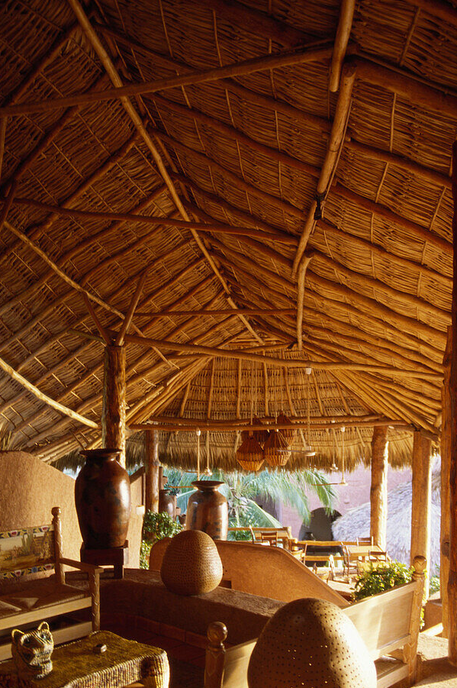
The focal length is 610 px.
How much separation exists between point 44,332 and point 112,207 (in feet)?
6.26

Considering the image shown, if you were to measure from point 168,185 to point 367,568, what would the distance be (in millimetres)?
4113

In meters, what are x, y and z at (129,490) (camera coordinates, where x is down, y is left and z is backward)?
(1.05, 0.71, -4.33)

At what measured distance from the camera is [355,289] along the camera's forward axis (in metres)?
5.60

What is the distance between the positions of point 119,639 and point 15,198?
421 cm

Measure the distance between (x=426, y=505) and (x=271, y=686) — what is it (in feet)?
25.4

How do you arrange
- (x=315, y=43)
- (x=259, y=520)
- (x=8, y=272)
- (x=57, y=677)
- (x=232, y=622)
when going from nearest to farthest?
(x=57, y=677) → (x=315, y=43) → (x=232, y=622) → (x=8, y=272) → (x=259, y=520)

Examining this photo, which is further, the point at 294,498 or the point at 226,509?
the point at 294,498

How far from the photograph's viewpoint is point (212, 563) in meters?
3.88

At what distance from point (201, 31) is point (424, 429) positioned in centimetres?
680

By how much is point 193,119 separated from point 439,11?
8.49 feet

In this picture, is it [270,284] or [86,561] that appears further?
[270,284]

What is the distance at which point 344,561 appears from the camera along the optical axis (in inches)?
360

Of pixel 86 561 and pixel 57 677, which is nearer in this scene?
pixel 57 677

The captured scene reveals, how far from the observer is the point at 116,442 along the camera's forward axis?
274 inches

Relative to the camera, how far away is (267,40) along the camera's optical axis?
10.8ft

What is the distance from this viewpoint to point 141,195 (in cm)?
646

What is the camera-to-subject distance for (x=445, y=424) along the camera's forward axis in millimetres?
5740

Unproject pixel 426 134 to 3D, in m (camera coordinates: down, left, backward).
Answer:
(-1.08, -1.01, -3.23)

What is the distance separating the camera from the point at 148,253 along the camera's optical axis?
284 inches

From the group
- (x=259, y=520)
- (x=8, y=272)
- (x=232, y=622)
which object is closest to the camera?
(x=232, y=622)

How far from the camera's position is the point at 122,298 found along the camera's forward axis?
766cm

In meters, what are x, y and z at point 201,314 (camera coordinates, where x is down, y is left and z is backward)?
(-0.37, 0.33, -7.66)
